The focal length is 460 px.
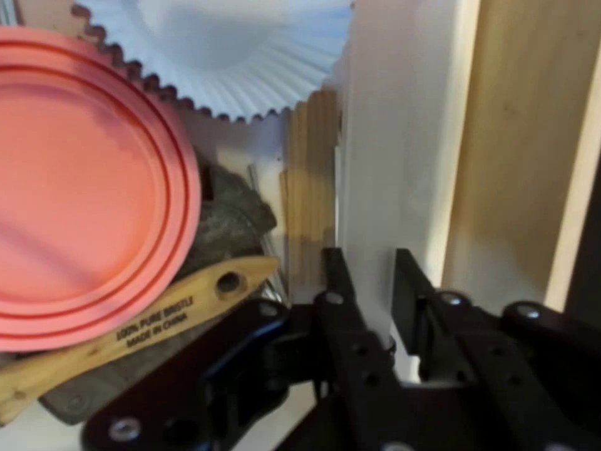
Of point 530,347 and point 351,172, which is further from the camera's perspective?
point 351,172

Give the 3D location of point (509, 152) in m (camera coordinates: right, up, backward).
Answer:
(0.068, 0.024, -0.152)

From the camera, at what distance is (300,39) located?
0.485 ft

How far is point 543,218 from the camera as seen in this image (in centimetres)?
14.6

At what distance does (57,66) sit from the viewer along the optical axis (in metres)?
0.125

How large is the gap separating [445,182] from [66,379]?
0.478ft

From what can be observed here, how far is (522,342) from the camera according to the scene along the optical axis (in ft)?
0.387

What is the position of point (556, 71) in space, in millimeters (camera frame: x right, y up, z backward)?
(75, 45, -138)

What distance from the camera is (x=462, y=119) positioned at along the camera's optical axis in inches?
6.33

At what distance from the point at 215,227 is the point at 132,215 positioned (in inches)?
1.32

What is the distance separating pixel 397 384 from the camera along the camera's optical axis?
0.088m

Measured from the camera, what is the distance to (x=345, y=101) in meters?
0.154

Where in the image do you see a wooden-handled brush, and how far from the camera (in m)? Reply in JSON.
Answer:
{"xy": [126, 341], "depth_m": 0.152}

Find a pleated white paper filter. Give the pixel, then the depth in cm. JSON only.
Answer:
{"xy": [228, 68], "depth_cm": 14.5}

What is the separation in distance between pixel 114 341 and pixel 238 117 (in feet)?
0.278

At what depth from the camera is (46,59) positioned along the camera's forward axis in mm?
123

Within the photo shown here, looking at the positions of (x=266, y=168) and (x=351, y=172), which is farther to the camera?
(x=266, y=168)

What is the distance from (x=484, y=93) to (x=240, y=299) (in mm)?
111

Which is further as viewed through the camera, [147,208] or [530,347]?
[147,208]

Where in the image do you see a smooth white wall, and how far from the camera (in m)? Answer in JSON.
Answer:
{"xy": [389, 156], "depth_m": 0.157}

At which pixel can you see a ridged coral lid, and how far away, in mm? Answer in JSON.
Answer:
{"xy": [32, 188], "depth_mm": 134}
